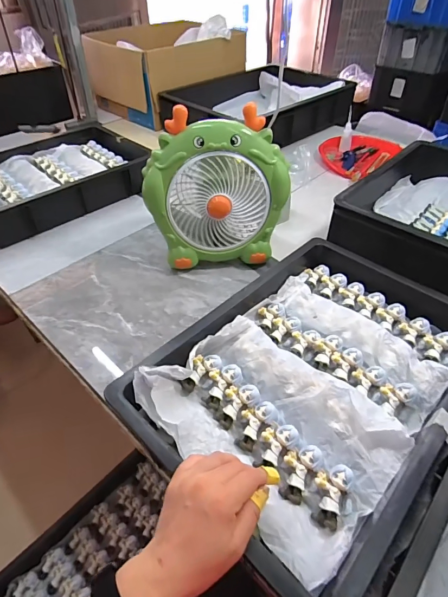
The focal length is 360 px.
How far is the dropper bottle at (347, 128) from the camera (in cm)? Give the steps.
Opposite edges: (351, 104), (340, 155)
True size ≈ 15.6 cm
Size in the image = √((351 − 340)² + (155 − 104)²) = 52 px
Distance = focal length × true size ÷ size in the image = 360 × 15.6 ÷ 52 = 108.0 cm
